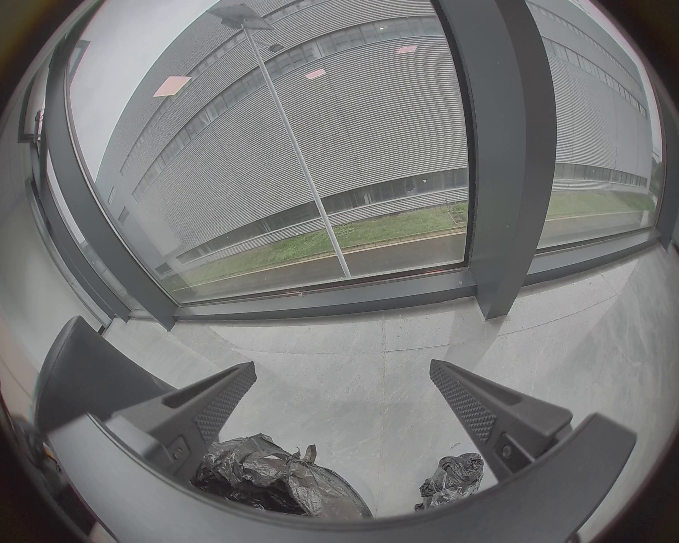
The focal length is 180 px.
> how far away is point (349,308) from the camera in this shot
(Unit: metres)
I'd estimate 0.519 metres.
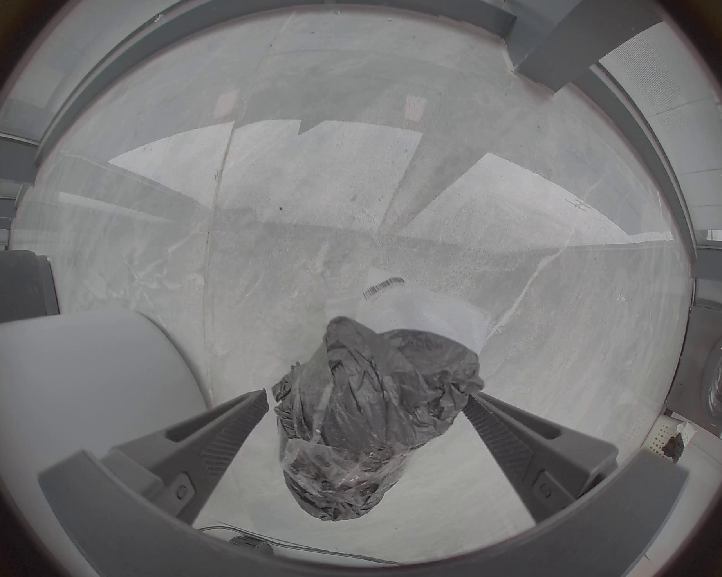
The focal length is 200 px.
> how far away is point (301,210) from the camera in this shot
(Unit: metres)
I'd estimate 0.139 metres.
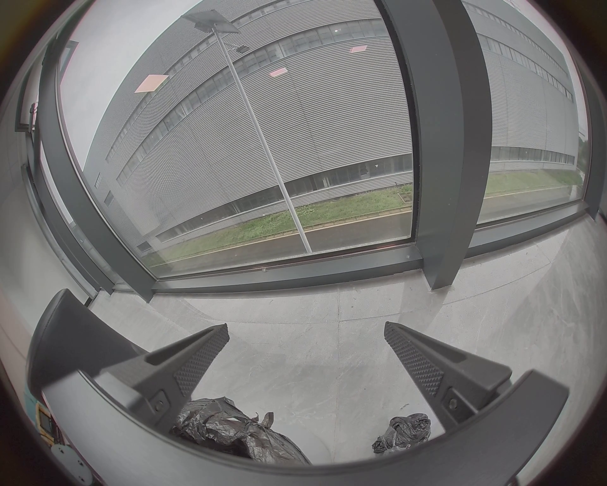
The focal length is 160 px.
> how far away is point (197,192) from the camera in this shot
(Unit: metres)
I'd estimate 0.446 metres.
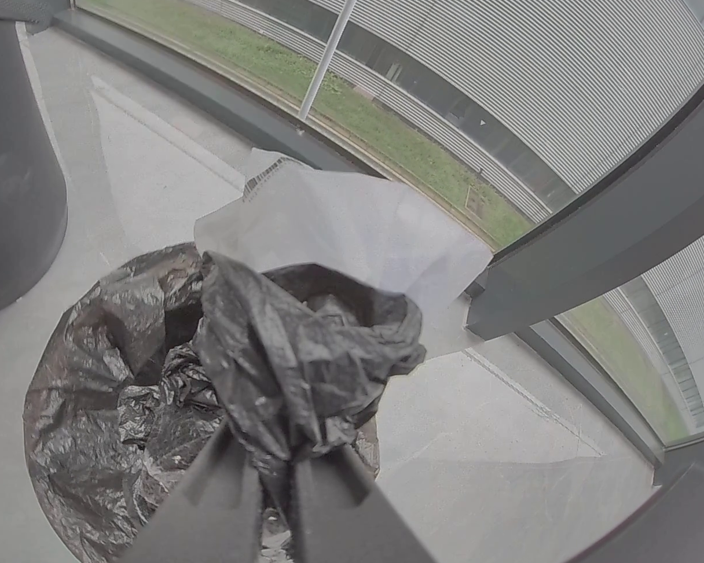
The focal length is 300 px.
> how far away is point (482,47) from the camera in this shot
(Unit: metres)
I'd estimate 0.384 metres.
